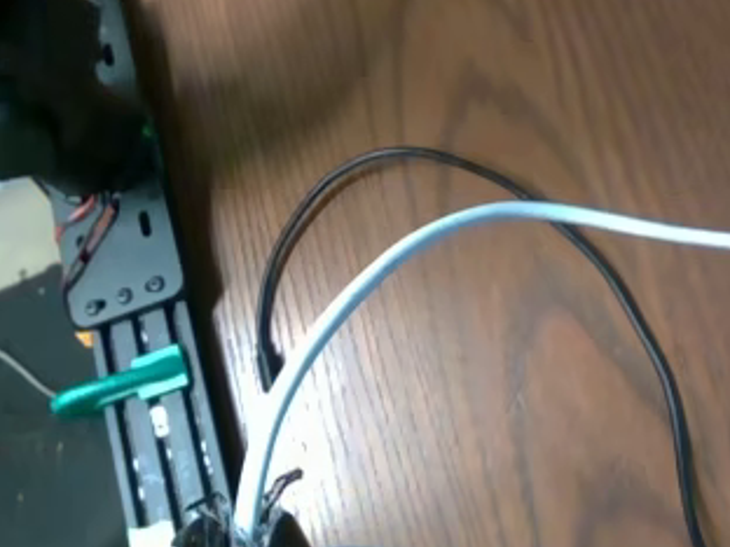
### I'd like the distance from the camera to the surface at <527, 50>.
approx. 40.9 centimetres

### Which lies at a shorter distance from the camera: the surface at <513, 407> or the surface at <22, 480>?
the surface at <513, 407>

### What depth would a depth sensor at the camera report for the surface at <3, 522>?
approx. 131.8 centimetres

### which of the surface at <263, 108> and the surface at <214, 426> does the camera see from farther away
the surface at <263, 108>

